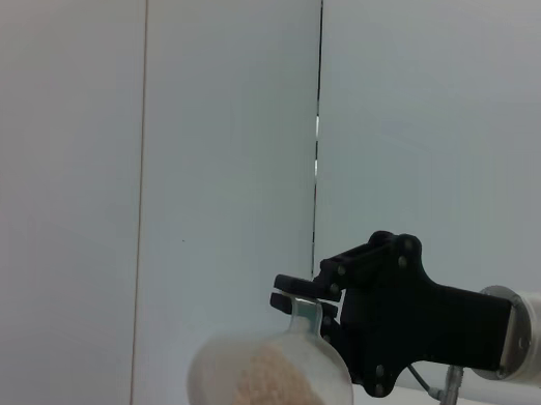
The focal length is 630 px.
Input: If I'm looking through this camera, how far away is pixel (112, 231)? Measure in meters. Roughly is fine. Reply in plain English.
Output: The distance from the camera to pixel (112, 231) is 0.65 m.
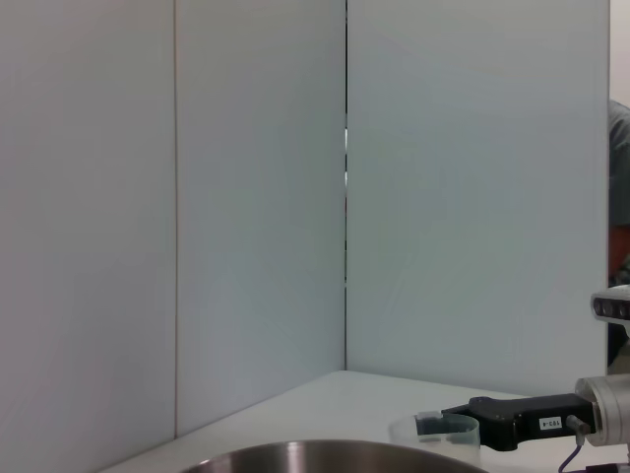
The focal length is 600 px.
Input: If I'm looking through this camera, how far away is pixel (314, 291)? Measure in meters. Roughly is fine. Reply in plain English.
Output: The distance from the camera to pixel (314, 291) is 0.95 m.
